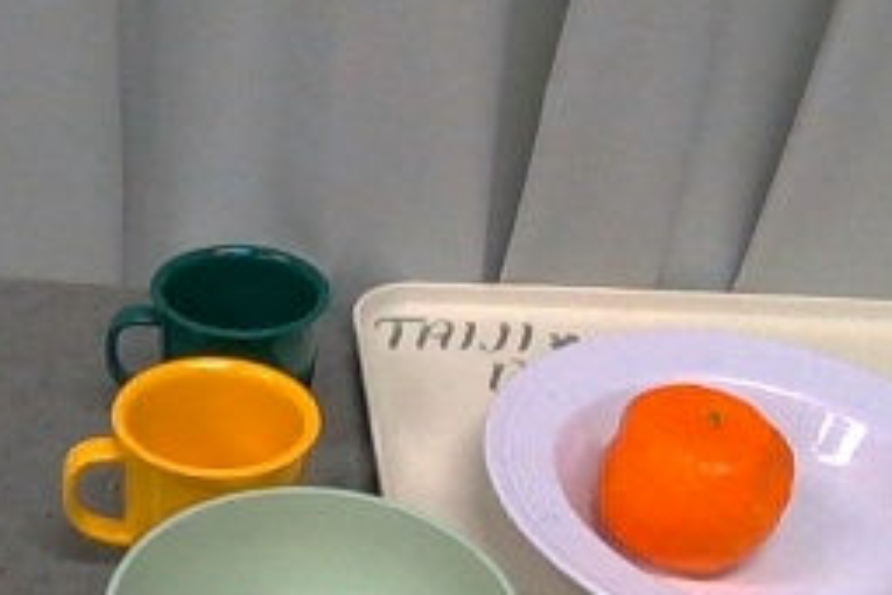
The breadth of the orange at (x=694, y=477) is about 0.069 m.
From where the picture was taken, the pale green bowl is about 0.499 m away.
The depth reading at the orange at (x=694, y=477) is 0.526 m.
